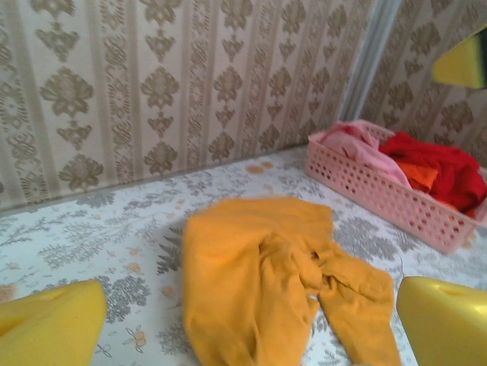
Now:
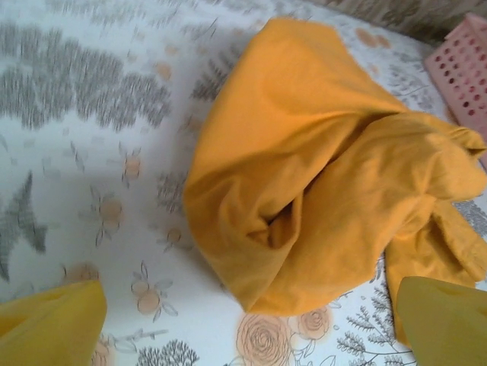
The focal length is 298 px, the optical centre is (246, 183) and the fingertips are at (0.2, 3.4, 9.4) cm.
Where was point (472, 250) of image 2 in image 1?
[367, 283]
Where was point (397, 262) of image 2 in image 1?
[332, 311]
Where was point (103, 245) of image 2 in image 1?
out of view
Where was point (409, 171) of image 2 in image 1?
[285, 263]
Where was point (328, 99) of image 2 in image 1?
[239, 241]
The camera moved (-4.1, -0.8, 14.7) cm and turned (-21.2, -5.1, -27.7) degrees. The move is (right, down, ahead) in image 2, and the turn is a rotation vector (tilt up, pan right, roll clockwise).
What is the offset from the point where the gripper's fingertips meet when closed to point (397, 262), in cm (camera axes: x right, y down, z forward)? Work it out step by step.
Match in image 1: (332, 311)
Lens distortion: small
Without the rotation = (332, 311) rotated by (21.2, 5.1, 27.7) degrees = (311, 227)
Parallax in x = 311 − 397 = -86 px
Pixels from centre = 311 − 246 = 65 px
Depth = (focal length × move right − pixels from centre × move ahead) ÷ parallax = (298 × (-4.1) − 65 × 14.7) ÷ (-86) = (-1221.8 − 955.5) ÷ (-86) = -2177.3 ÷ (-86) = 25.3 cm
Right of the camera ≈ 13.0 cm
Down from the camera ≈ 6.8 cm
Offset = (right, down, depth) − fingertips = (13.0, 6.8, 25.3) − (0.2, 3.4, 9.4) = (12.8, 3.4, 15.9) cm
Would closing now pinch that exact spot? no
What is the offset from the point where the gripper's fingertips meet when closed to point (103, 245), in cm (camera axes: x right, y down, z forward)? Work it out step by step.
Match in image 1: out of view, so can't triangulate
Depth by eye ≈ 17.4 cm
Right of the camera = (x − centre x) × depth ÷ focal length = (103 − 246) × 17.4 ÷ 298 = -8.3 cm
Down from the camera = (y − centre y) × depth ÷ focal length = (245 − 183) × 17.4 ÷ 298 = 3.6 cm
Offset = (right, down, depth) − fingertips = (-8.3, 3.6, 17.4) − (0.2, 3.4, 9.4) = (-8.5, 0.2, 8.0) cm
Would closing now pinch that exact spot? no
